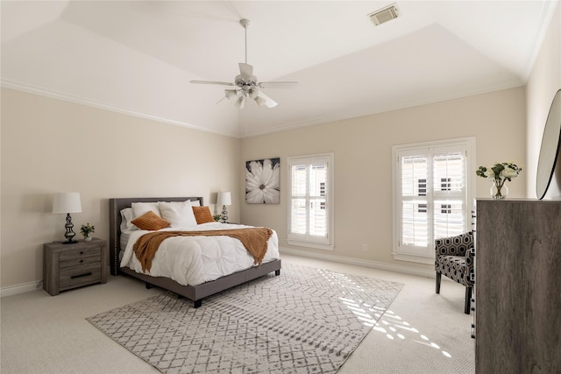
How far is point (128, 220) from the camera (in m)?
4.504
